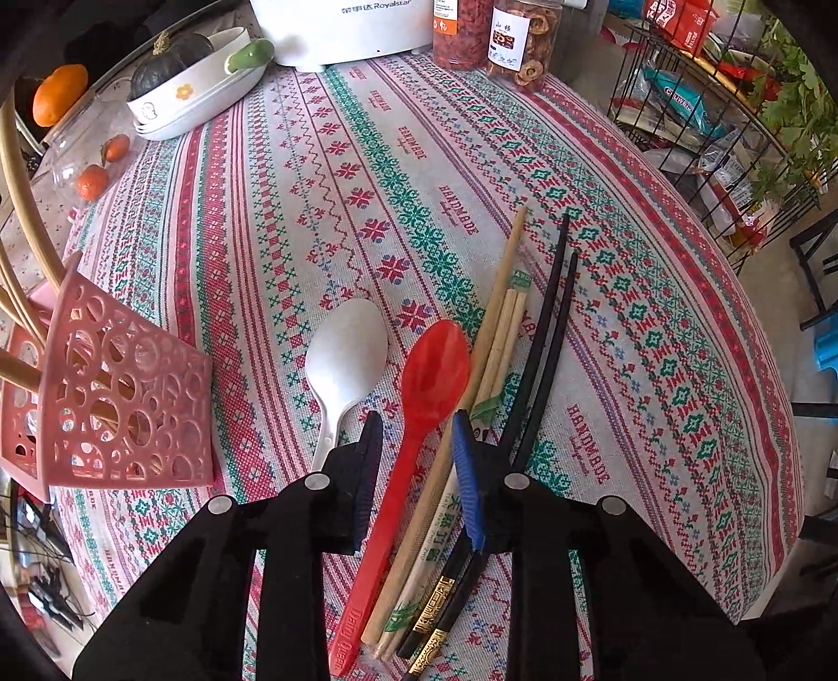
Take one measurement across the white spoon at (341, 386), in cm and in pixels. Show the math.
Physical span ≈ 3.1 cm
Opposite edges: (304, 361), (363, 401)
Span in the image = √((363 − 304)² + (401 − 361)²) = 71 px
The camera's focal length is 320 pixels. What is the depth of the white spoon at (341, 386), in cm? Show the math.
Distance = focal length × physical span ÷ span in the image = 320 × 3.1 ÷ 71 = 14.0 cm
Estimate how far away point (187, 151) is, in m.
0.206
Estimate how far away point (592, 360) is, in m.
0.141
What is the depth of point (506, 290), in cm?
15.3
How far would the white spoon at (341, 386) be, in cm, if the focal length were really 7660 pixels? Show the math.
Distance = focal length × physical span ÷ span in the image = 7660 × 3.1 ÷ 71 = 334.5 cm
